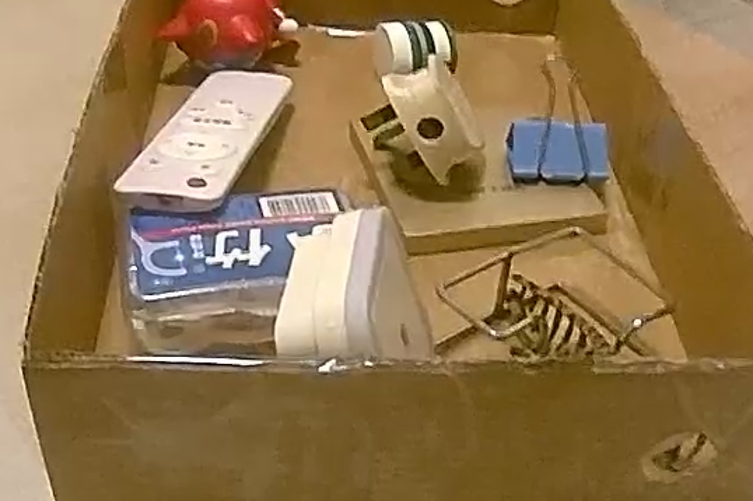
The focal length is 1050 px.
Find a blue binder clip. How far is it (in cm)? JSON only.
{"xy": [554, 151], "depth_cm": 41.4}
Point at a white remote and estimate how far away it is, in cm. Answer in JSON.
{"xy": [203, 136], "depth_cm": 38.3}
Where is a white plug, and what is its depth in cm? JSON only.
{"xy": [350, 295], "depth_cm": 27.6}
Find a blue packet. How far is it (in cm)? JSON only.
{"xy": [214, 253], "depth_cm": 33.5}
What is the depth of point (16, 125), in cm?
45.5
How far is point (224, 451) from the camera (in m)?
0.275
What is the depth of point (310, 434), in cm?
27.3
